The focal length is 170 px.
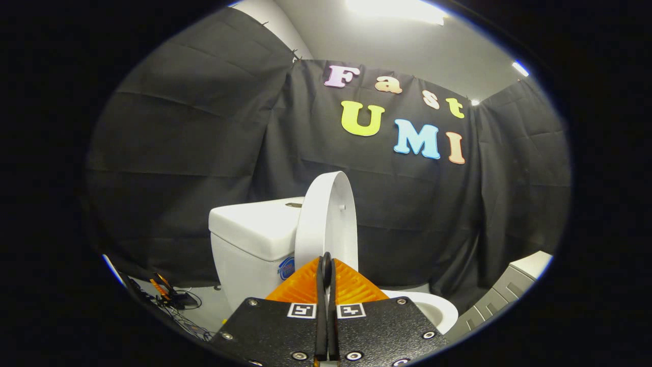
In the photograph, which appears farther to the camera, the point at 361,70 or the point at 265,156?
the point at 361,70

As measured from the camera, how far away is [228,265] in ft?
0.547

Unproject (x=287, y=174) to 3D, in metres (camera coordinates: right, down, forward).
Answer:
(-0.278, -0.118, 1.039)

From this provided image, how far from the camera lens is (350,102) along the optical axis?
1163 millimetres

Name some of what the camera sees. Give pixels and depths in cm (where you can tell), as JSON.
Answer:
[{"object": "tank", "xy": [254, 229], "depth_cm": 15.3}, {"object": "floor", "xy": [206, 298]}, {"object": "toilet lid", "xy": [328, 219]}]

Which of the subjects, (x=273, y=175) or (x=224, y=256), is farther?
(x=273, y=175)

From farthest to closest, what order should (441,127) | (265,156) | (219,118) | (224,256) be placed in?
(441,127), (265,156), (219,118), (224,256)

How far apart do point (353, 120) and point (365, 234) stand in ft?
3.104

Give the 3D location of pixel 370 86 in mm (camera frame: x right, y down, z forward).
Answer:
(358, -1077, 1204)

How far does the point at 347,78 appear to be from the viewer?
1199 millimetres

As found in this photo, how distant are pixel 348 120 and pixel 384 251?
43.60 inches

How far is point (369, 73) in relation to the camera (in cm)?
122.9

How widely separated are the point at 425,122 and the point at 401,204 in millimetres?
827

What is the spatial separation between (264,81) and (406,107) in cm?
116.5

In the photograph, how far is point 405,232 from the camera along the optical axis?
104.9cm

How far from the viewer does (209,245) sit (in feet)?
2.192

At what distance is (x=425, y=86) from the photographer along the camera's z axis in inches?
47.18

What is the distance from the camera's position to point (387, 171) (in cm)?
109.1
